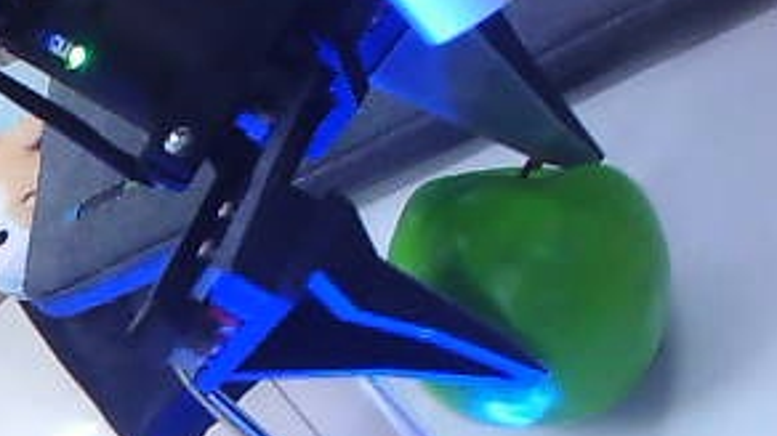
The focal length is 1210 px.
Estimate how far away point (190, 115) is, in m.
0.28
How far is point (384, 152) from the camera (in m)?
0.46
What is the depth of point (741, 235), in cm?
38.1
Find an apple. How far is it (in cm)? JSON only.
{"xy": [554, 256], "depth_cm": 32.0}
